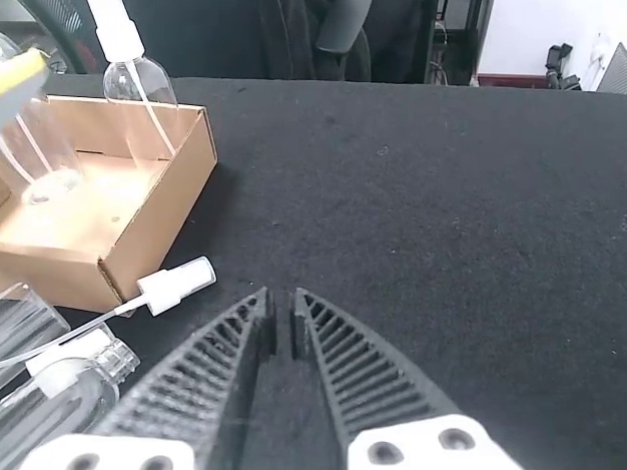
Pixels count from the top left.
Operator: Guess how far the spot at (x=451, y=308) is from the lens. Report lengths in m. Roughly is fine. Format: JSON
Robot: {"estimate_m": 0.29}
Operator: Report the depth value at the spot at (x=541, y=31). Report lengths in m. Roughly is fine. Format: JSON
Robot: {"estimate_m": 1.51}
Operator: How far is the spot at (x=316, y=271) to the spot at (x=205, y=238), in m? Roughly is fine. Format: JSON
Robot: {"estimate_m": 0.09}
Operator: The spot at (x=316, y=271) — depth, in m? Roughly is fine. Format: JSON
Robot: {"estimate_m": 0.32}
